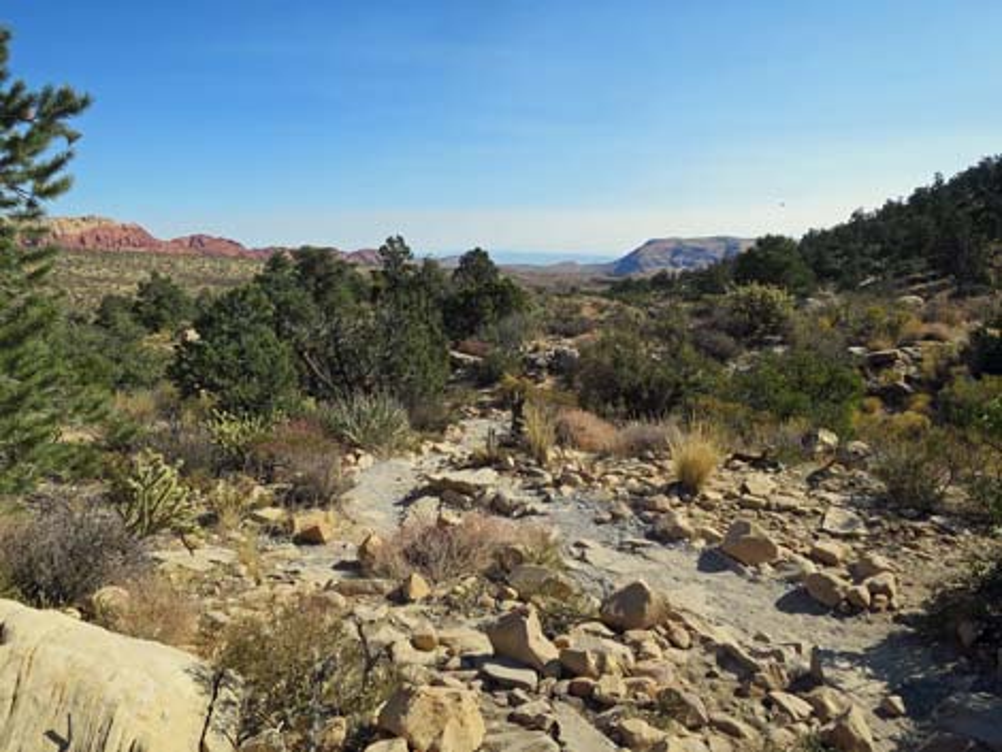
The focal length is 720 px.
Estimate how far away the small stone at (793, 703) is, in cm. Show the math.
Edge pixels: (772, 691), (809, 717)
Physical size ≈ 24.0 cm
Size in the image = √((809 - 772)² + (717 - 691)²) = 45 px
Depth = focal length × physical size / size in the image = 720 × 24.0 / 45 = 384.0 cm
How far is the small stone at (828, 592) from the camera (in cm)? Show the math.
Edge pixels: (802, 585), (848, 585)
Physical size ≈ 33.4 cm
Size in the image = 848 - 802 = 46 px
Depth = focal length × physical size / size in the image = 720 × 33.4 / 46 = 522.8 cm
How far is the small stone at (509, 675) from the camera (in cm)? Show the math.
Edge pixels: (480, 669), (538, 684)
Physical size ≈ 30.7 cm
Size in the image = √((538 - 480)² + (684 - 669)²) = 60 px
Depth = focal length × physical size / size in the image = 720 × 30.7 / 60 = 368.4 cm
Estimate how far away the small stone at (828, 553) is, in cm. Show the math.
Edge pixels: (808, 553), (847, 553)
Physical size ≈ 32.4 cm
Size in the image = 847 - 808 = 39 px
Depth = focal length × physical size / size in the image = 720 × 32.4 / 39 = 598.2 cm
